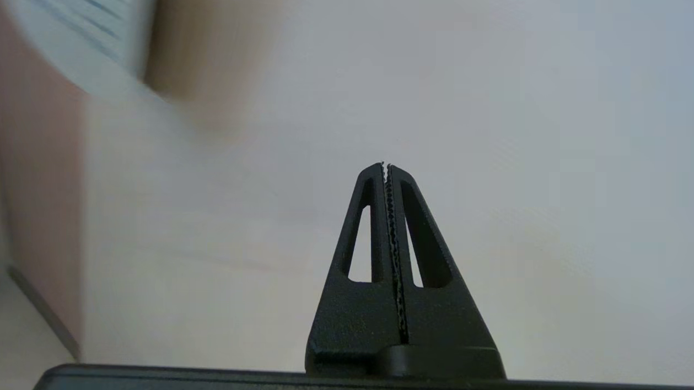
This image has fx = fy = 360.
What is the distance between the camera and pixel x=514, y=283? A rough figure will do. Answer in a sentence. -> The camera is 16 cm from pixel x=514, y=283.
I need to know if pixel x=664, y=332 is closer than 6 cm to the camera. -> nope
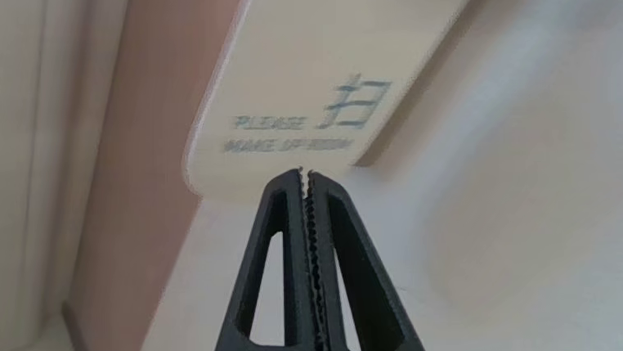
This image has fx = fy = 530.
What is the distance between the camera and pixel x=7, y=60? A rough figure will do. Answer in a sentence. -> The camera is 54 cm from pixel x=7, y=60.
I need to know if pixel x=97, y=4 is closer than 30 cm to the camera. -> nope
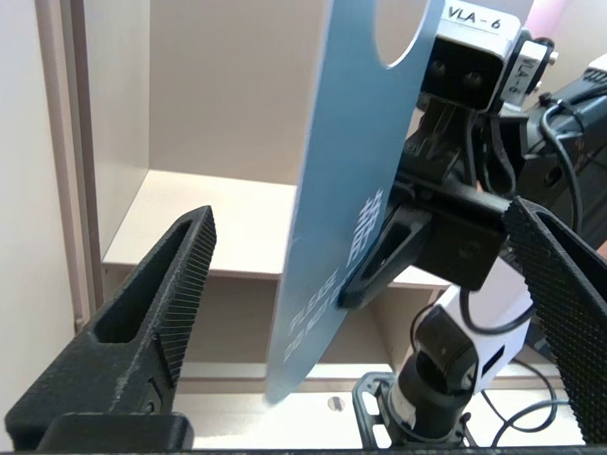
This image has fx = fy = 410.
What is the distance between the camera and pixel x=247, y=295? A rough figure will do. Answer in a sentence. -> The camera is 131 cm from pixel x=247, y=295.
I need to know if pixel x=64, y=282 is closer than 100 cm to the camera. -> yep
